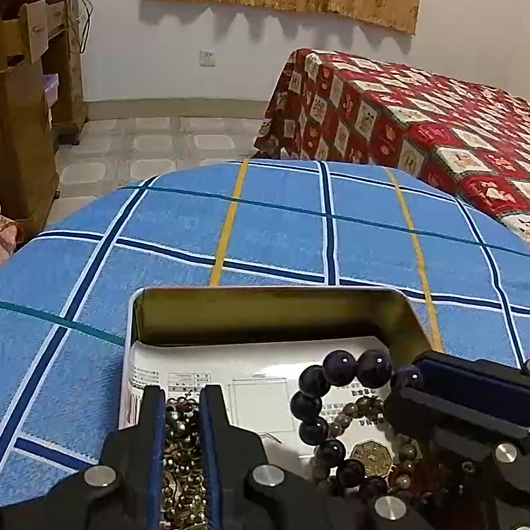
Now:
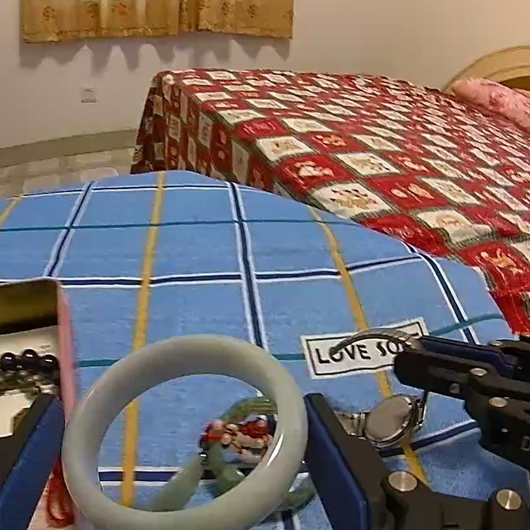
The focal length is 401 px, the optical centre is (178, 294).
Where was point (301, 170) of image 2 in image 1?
[487, 191]
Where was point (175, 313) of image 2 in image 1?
[462, 337]
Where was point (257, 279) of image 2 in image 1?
[512, 312]
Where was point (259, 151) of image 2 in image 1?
[440, 159]
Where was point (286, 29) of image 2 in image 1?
[410, 25]
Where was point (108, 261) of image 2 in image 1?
[386, 266]
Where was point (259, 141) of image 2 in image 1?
[439, 149]
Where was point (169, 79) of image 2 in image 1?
[314, 58]
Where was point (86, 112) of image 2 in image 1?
[203, 76]
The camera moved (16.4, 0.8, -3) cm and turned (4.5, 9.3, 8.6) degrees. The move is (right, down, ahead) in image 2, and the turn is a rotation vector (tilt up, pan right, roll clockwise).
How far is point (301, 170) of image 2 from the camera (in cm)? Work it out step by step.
In image 1: (487, 191)
Lens distortion: too large to triangulate
Depth by eye ≈ 53.2 cm
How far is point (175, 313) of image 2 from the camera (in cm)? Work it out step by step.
In image 1: (462, 337)
Lens distortion: too large to triangulate
Depth by eye ≈ 28.2 cm
